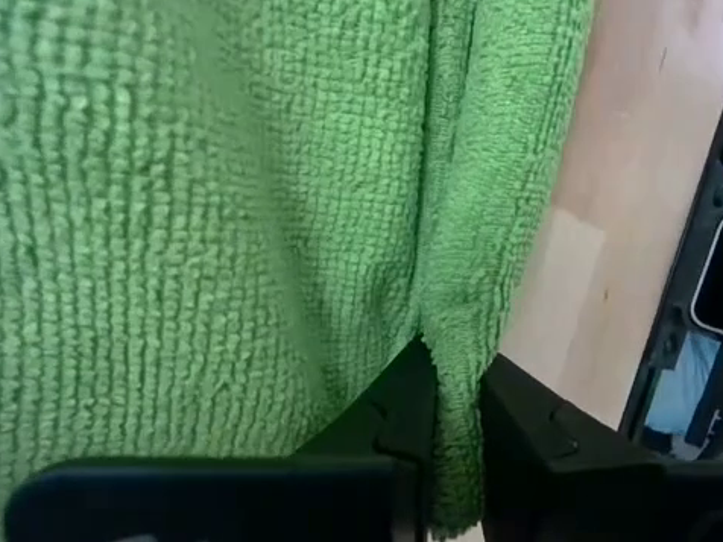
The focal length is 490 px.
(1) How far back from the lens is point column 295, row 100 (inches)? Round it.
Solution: Roughly 4 in from the viewpoint.
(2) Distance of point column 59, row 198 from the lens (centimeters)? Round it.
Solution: The depth is 7 cm.
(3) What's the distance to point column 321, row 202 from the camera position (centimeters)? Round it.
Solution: Close to 10 cm.
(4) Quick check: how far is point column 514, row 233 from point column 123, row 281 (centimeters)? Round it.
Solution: About 7 cm.
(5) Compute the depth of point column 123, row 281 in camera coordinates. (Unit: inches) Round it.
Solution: That's 3 in.
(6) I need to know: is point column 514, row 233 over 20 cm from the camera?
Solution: No
